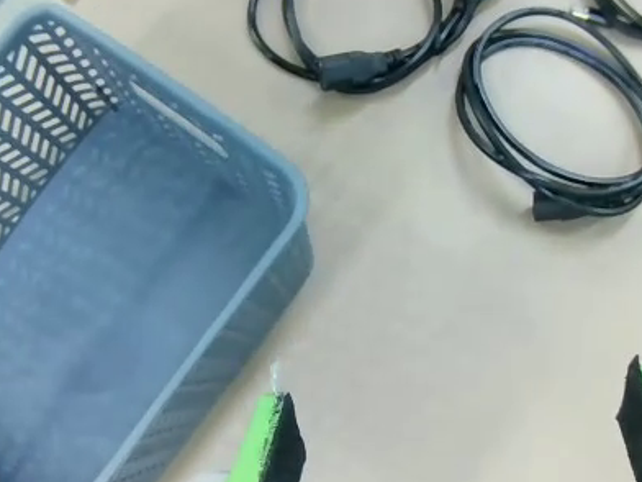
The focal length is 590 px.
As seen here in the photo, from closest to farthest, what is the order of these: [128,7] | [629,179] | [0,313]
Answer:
1. [629,179]
2. [0,313]
3. [128,7]

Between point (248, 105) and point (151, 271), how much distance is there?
0.136 metres

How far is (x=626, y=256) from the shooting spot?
0.365 meters

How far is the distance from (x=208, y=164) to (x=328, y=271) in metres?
0.111

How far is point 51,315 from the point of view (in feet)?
1.301

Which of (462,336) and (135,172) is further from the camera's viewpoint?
(135,172)

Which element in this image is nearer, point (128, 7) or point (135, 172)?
point (135, 172)

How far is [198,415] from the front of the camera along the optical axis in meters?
0.347

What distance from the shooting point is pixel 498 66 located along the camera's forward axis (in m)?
0.405

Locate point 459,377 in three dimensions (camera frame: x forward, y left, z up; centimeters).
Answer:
(36.1, -8.7, -8.6)

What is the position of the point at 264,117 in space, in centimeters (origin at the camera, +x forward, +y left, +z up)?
(41.6, 4.0, 8.8)

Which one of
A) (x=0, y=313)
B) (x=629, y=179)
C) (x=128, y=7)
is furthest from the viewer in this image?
(x=128, y=7)

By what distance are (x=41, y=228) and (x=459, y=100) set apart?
315mm

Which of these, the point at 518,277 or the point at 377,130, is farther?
the point at 377,130

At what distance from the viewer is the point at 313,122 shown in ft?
1.349

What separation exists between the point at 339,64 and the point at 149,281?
19.2 centimetres

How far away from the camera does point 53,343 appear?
392 mm

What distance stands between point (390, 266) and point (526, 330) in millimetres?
98

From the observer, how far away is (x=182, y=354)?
14.98 inches

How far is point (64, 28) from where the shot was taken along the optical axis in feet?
1.051

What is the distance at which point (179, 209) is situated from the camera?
1.321 feet

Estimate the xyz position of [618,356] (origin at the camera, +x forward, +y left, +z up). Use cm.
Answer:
(35.1, -19.4, -7.6)

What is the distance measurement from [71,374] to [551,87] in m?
0.397
